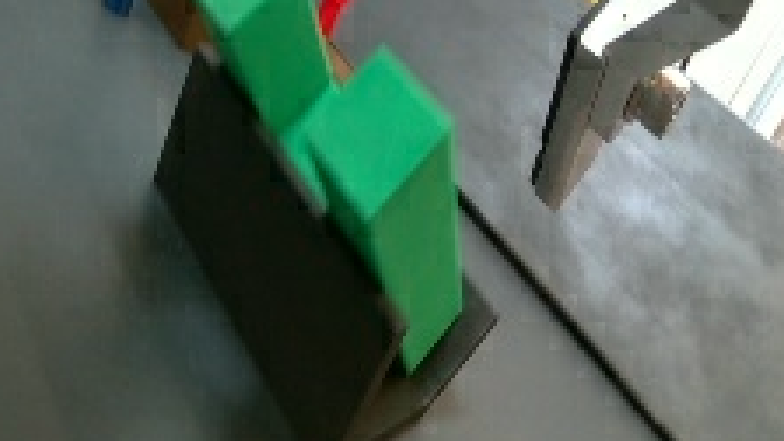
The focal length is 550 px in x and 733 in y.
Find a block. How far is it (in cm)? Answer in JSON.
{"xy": [383, 152], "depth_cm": 14.3}
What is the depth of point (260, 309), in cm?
18.6
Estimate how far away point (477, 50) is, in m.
0.466
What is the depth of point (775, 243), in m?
0.369
